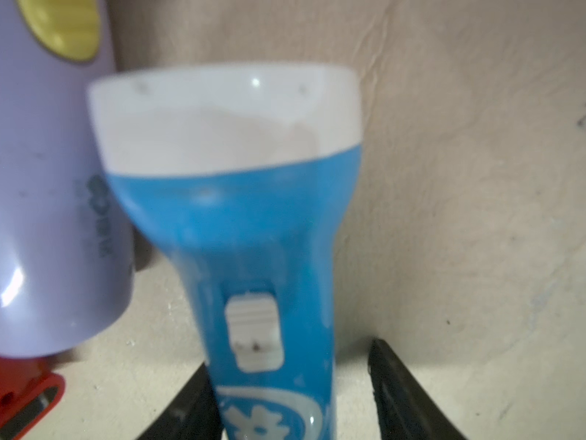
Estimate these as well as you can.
* **Distance (the spot at pixel (514, 349), the spot at pixel (532, 251)) (centimeters):** 3.9
* **dist the spot at pixel (375, 40) to the spot at pixel (556, 382) (centimeters):** 13.9
* **the spot at pixel (514, 349) or the spot at pixel (32, 90) nearer camera:** spot at pixel (32, 90)
* **the spot at pixel (525, 67) or the spot at pixel (556, 382) nearer camera:** spot at pixel (525, 67)
* **the spot at pixel (578, 225) z distance from camera (centimeters):** 7.7
* **lens-to-spot at pixel (532, 251) distance (centimeters):** 8.1
* **range to the spot at pixel (375, 40) (centimeters):** 6.6
